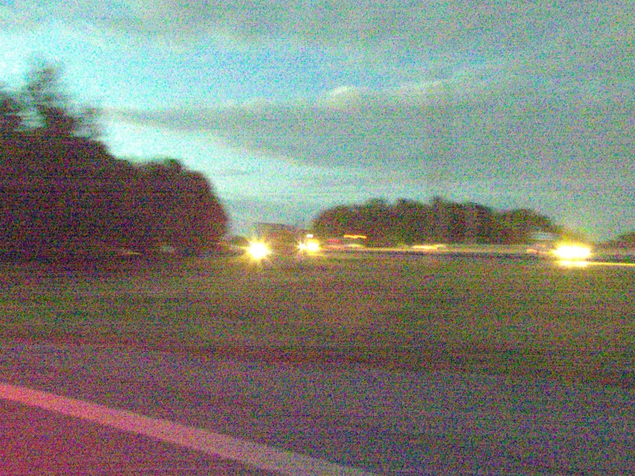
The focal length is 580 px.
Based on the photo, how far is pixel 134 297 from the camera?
14354 mm

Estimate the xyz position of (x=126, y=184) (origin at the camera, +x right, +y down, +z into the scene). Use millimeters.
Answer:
(-7693, -2090, 22514)

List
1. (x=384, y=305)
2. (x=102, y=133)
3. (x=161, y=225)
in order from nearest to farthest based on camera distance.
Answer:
1. (x=384, y=305)
2. (x=102, y=133)
3. (x=161, y=225)

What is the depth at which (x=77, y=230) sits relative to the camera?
20.5m

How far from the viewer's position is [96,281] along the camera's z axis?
19.8 metres

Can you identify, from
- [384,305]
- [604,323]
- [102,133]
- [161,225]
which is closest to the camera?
[604,323]

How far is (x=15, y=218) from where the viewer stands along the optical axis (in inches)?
742

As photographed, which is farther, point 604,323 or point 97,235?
point 97,235

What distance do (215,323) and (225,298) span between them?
3.58 m

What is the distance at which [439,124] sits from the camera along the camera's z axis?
99.5ft

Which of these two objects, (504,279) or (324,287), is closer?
(324,287)

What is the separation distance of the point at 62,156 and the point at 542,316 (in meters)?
17.4

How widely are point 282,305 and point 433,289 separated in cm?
503

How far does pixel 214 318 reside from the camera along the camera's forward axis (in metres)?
10.6

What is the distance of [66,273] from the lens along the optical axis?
20223 mm

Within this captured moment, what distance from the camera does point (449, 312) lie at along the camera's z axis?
10760mm

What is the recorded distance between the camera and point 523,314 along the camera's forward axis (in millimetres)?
10032

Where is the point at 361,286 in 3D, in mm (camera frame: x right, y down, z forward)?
(1179, 1329, 16288)

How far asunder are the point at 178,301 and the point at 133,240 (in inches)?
475

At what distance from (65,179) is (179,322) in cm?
1271

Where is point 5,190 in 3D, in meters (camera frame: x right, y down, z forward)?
(-11.01, -1.64, 19.31)

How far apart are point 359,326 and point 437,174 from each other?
74.8 feet

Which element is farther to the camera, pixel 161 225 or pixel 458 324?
pixel 161 225
